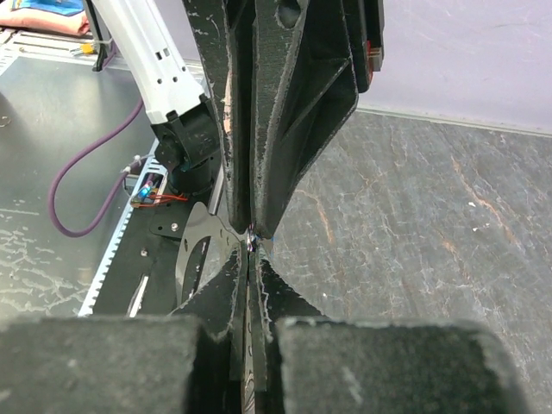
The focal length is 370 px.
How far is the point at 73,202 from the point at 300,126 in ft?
1.559

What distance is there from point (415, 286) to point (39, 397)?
1.701 ft

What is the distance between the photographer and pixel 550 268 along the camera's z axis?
53.4cm

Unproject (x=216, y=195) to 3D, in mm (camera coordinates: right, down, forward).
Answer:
(-89, -17, 547)

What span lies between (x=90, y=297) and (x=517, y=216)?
0.616 meters

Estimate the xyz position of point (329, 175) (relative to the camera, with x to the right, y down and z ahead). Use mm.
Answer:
(84, -50, 597)

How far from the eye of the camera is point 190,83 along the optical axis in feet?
1.393

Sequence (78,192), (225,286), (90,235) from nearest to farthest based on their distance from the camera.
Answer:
(225,286) < (90,235) < (78,192)

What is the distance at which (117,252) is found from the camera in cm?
47.9

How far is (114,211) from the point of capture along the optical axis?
51.8 cm

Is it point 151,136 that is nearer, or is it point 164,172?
point 164,172

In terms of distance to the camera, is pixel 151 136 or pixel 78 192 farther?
pixel 151 136

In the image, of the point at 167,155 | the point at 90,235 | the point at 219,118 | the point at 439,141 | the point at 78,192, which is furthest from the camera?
the point at 439,141

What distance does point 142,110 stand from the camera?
645 mm

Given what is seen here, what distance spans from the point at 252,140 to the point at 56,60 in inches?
29.78

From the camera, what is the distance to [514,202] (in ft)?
1.968

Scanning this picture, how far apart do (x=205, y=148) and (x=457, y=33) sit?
49.3 cm

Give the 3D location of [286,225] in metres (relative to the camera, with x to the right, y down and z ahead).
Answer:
(0.014, 0.026, 0.534)

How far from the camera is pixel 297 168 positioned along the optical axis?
0.531 ft

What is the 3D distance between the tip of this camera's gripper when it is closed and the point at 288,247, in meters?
0.368

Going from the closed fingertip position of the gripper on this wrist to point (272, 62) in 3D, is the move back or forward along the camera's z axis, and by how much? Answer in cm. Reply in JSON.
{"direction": "back", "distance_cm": 2.3}

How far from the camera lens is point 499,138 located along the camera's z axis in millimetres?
686

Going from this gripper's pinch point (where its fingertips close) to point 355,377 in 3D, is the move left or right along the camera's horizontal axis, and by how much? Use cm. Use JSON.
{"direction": "right", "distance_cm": 1.7}

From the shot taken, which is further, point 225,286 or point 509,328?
point 509,328

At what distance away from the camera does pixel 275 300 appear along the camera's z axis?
8.7cm

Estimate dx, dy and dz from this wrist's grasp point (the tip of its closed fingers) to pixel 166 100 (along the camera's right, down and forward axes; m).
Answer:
(-0.111, -0.136, 0.260)

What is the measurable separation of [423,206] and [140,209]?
422 millimetres
